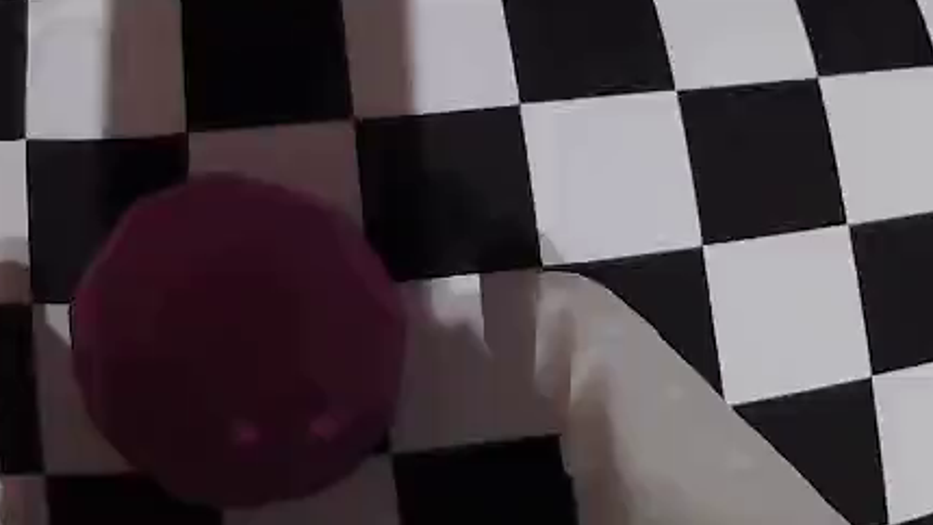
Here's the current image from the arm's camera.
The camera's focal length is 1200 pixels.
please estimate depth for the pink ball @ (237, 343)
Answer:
around 10.7 cm
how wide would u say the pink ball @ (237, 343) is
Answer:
around 3.3 cm
